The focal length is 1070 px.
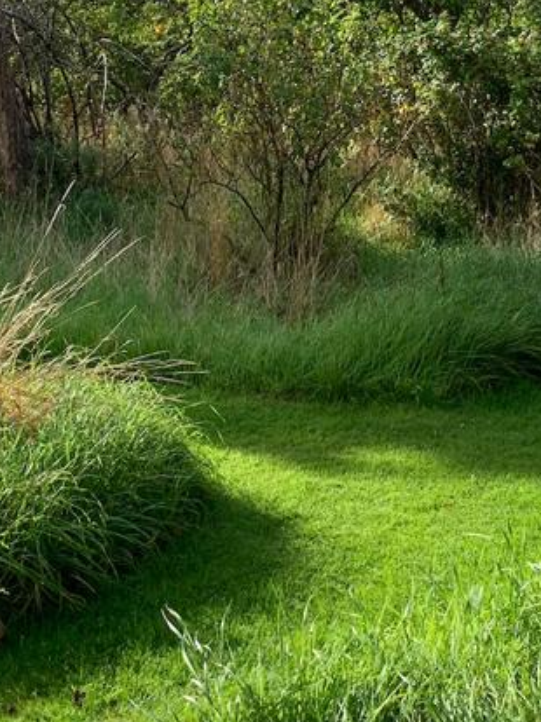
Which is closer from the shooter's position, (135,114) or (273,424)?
(273,424)

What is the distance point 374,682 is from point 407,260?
563 cm

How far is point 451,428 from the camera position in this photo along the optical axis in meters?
5.68

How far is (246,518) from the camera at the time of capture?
466 centimetres

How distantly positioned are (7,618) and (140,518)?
711 millimetres

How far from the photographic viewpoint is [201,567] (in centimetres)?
424

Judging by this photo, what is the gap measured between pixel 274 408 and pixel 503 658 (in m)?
3.25

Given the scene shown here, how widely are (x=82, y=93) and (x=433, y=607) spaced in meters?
7.53

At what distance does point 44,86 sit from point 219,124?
2.30m

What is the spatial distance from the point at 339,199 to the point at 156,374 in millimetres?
2620

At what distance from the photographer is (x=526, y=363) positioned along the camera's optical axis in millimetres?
6436

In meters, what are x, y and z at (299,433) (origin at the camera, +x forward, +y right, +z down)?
(5.67, 0.15, 0.36)

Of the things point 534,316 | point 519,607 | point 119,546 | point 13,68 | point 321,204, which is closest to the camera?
point 519,607

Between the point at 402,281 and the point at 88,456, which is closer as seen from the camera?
the point at 88,456

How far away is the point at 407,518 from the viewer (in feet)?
15.0

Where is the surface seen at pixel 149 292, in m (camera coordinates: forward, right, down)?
(7.26, -0.82, -0.48)

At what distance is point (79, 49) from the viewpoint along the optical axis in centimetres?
961

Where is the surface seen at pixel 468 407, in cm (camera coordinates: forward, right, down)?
(597, 109, 24)

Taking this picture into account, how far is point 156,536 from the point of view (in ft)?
14.2

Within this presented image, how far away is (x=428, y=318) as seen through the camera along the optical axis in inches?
251

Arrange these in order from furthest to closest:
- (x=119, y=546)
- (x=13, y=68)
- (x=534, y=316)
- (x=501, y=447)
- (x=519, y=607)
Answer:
(x=13, y=68)
(x=534, y=316)
(x=501, y=447)
(x=119, y=546)
(x=519, y=607)

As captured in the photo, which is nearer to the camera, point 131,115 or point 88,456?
point 88,456

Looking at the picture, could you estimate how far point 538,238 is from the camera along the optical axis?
8.61 metres
